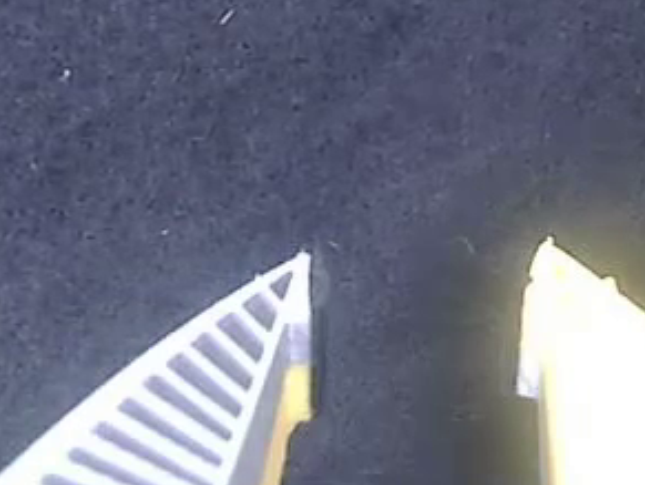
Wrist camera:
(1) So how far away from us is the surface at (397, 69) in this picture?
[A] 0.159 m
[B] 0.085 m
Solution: [A]
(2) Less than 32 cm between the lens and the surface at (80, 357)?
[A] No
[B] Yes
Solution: [B]
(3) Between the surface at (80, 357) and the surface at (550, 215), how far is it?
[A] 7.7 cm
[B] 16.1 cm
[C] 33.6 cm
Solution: [A]
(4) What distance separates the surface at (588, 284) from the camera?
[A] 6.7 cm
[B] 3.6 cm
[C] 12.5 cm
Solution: [C]
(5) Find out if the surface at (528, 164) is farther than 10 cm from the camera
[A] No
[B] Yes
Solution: [B]
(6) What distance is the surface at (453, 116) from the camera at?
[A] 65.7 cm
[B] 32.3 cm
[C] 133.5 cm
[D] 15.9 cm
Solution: [D]
